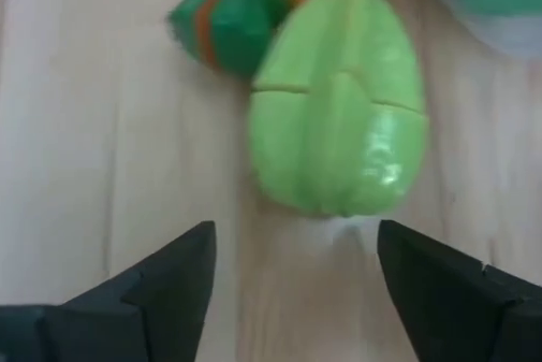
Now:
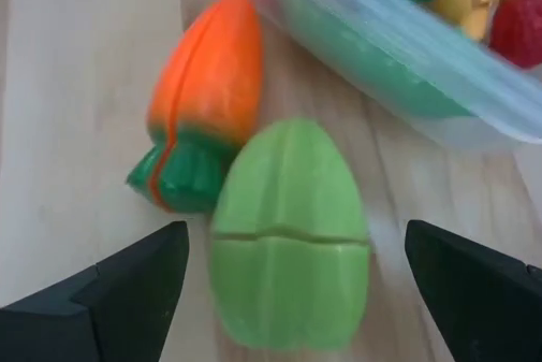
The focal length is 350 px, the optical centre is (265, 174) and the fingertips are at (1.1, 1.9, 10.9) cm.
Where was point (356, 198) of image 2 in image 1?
[416, 73]
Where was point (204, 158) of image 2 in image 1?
[259, 2]
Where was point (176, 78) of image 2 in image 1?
out of view
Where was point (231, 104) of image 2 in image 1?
out of view
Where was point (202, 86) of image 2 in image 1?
out of view
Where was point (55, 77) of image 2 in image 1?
out of view
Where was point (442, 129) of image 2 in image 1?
[503, 30]
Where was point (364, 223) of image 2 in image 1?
[420, 100]
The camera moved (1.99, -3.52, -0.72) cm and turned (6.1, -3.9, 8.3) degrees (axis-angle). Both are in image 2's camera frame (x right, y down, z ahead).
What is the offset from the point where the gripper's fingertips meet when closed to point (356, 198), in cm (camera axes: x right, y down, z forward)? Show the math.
Same point in image 1: (416, 73)
Lens distortion: small
Corrected for the turn = (416, 73) rotated by (-6.1, 3.9, -8.3) degrees = (427, 87)
Shift in y = 87 - 198 = -111 px
Pixels from centre = 87 - 174 = -87 px
Depth = (focal length · move down - pixels from centre · move ahead) / shift = (350 · (-3.52) - (-87) · (-0.72)) / (-111) = (-1232 - 62.64) / (-111) = -1294.64 / (-111) = 11.7 cm
Right of the camera = (x - centre x) · depth / focal length = (356 - 265) · 11.7 / 350 = 3.0 cm
Down from the camera = (y - centre y) · depth / focal length = (198 - 174) · 11.7 / 350 = 0.8 cm
Offset = (right, down, depth) - fingertips = (3.0, 0.8, 11.7) - (1.1, 1.9, 10.9) = (1.9, -1.1, 0.8) cm
If I closed now, would that point be between the fingertips? maybe
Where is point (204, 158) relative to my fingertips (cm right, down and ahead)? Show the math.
Same point in image 1: (259, 2)
Lens distortion: small
Corrected for the turn = (259, 2) rotated by (-6.1, 3.9, -8.3) degrees = (261, 47)
Shift in y = 47 - 158 = -111 px
Pixels from centre = 47 - 174 = -127 px
Depth = (focal length · move down - pixels from centre · move ahead) / shift = (350 · (-3.52) - (-127) · (-0.72)) / (-111) = (-1232 - 91.44) / (-111) = -1323.44 / (-111) = 11.9 cm
Right of the camera = (x - centre x) · depth / focal length = (204 - 265) · 11.9 / 350 = -2.1 cm
Down from the camera = (y - centre y) · depth / focal length = (158 - 174) · 11.9 / 350 = -0.5 cm
Offset = (right, down, depth) - fingertips = (-2.1, -0.5, 11.9) - (1.1, 1.9, 10.9) = (-3.2, -2.4, 1.0) cm
If I closed now, would that point be between the fingertips? no
